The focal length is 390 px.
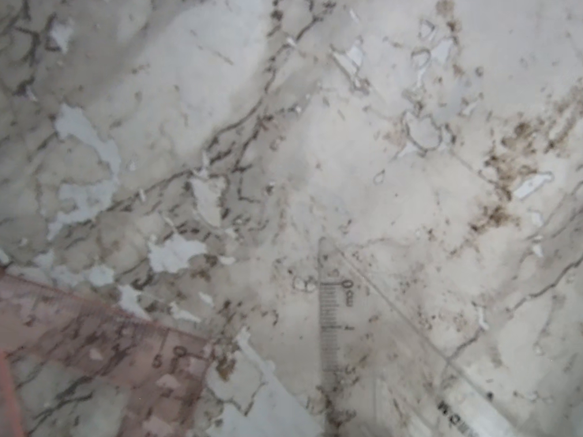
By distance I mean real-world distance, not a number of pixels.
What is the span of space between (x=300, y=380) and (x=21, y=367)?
66 millimetres

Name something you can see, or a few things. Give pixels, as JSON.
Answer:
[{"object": "clear set square", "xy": [336, 330]}]

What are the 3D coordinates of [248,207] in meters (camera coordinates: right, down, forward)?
(-0.010, -0.002, 0.098)

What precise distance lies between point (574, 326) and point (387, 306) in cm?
5.1

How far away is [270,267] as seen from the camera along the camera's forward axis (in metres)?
0.097

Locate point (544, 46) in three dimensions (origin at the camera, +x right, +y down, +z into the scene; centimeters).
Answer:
(6.6, -4.2, 9.5)

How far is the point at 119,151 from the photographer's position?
0.101 m

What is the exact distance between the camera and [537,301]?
91mm

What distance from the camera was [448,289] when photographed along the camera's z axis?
93 millimetres

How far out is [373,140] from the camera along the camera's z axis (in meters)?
0.097

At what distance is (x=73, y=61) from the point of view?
103 millimetres

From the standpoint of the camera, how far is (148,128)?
10.1cm

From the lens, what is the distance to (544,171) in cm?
9.3

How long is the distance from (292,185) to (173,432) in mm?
64

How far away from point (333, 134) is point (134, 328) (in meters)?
0.065
